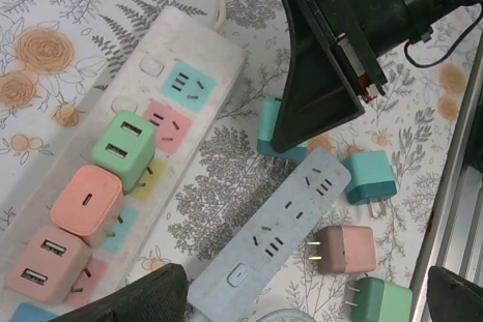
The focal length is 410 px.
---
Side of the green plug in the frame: left.
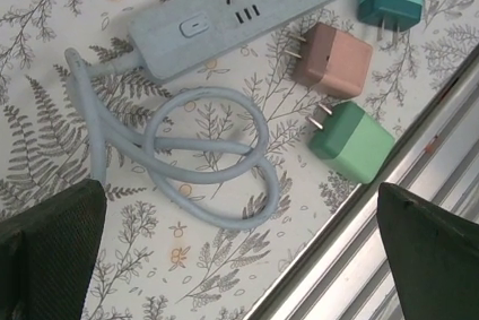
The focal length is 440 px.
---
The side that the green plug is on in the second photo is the right.
